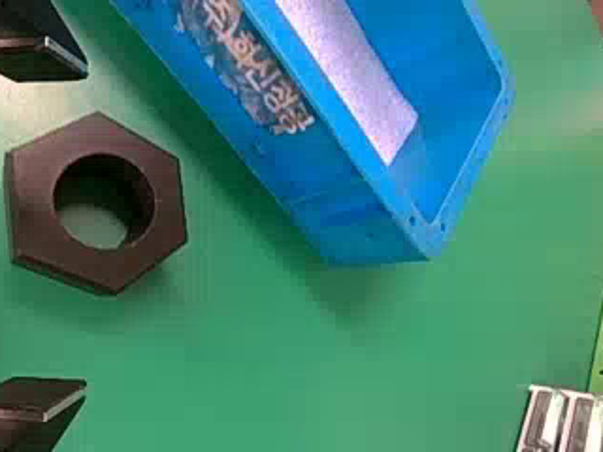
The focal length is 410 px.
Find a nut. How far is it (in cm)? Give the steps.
Location: (93, 145)
Edges: (87, 118), (104, 292)
Span in the image = √((104 − 87)² + (292 − 118)²) = 175 px
Physical span ≈ 9.0 cm
Depth = focal length × physical span ÷ span in the image = 410 × 9.0 ÷ 175 = 21.1 cm
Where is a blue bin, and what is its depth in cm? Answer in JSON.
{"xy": [353, 89], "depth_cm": 39.1}
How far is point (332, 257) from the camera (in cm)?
33.7
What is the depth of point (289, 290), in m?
0.332
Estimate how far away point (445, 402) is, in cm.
43.0
